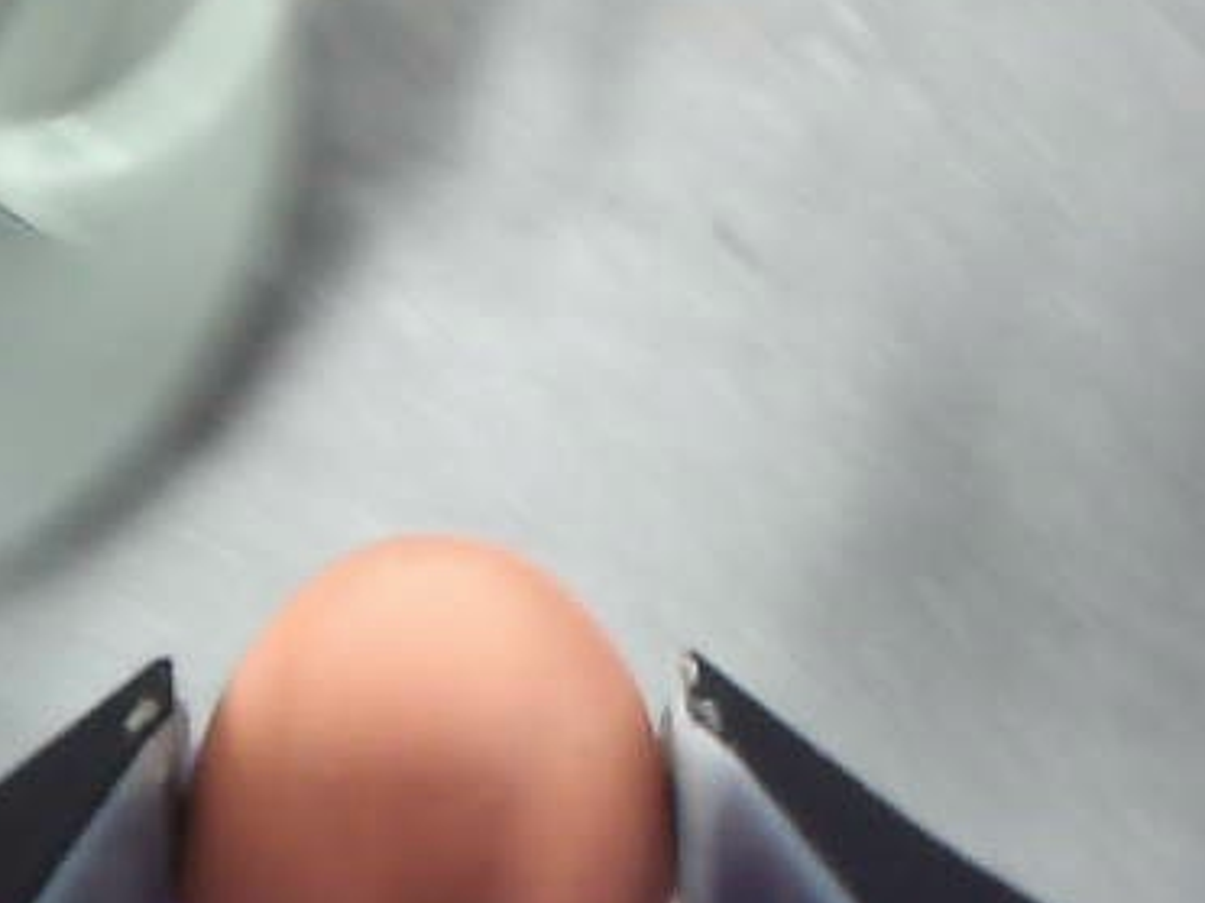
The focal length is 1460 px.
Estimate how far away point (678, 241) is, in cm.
32.2
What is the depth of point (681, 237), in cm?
32.2
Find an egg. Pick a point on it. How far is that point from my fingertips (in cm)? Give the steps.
Where the fingertips would meet: at (425, 697), depth: about 13.4 cm
Egg: at (425, 865), depth: about 10.3 cm
Forward = object depth - fingertip depth = 10.3 - 13.4 = -3.1 cm
Right of the fingertips: about 0.0 cm
Down from the fingertips: about 0.6 cm
Total distance = sqrt(forward^2 + right^2 + down^2) = sqrt((-3.1)^2 + 0.0^2 + 0.6^2) = 3.2 cm
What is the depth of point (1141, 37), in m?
0.313
